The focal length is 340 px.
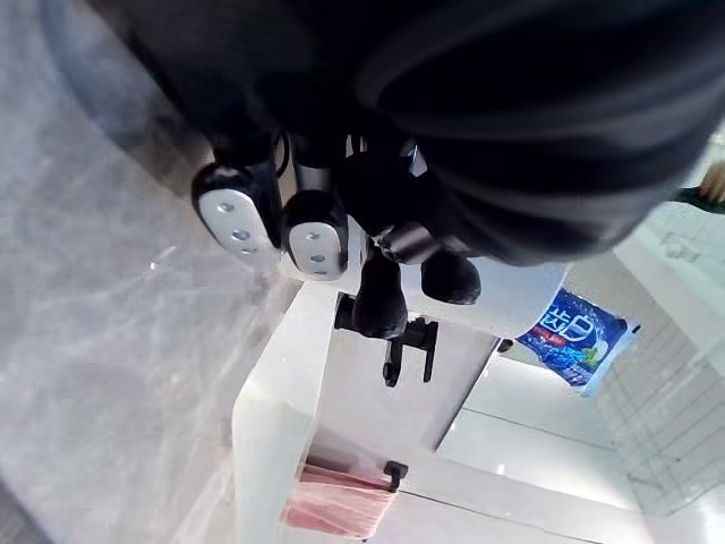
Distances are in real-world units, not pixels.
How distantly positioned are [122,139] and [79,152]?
0.011 m

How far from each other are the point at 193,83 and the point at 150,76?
0.057 ft

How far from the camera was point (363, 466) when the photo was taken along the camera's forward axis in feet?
2.892

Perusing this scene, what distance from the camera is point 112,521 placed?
106 millimetres

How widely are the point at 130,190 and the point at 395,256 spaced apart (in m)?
0.065

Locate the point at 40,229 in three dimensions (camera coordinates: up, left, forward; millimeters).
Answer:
(10, 61, 62)

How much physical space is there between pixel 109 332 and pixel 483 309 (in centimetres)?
12.6

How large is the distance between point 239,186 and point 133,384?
6.7cm

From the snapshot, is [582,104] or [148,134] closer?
[582,104]

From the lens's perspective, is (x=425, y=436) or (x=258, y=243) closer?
(x=258, y=243)

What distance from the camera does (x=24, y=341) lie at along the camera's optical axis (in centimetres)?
6.5

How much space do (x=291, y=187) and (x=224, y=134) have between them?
3.8 centimetres

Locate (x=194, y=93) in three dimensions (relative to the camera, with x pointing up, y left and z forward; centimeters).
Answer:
(4.0, 3.7, 7.1)

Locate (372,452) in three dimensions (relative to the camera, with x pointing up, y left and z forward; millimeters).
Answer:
(-414, 1, 853)

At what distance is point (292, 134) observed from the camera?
79mm

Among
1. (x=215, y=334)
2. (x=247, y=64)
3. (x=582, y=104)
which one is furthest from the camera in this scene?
(x=215, y=334)

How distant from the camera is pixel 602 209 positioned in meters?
0.053

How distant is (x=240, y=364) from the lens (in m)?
0.176

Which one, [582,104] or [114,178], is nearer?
[582,104]

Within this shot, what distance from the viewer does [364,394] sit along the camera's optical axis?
0.760 m

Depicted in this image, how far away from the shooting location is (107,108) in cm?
6.9

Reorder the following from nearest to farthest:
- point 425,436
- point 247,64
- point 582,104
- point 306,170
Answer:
point 582,104
point 247,64
point 306,170
point 425,436

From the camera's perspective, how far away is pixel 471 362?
2.298 ft
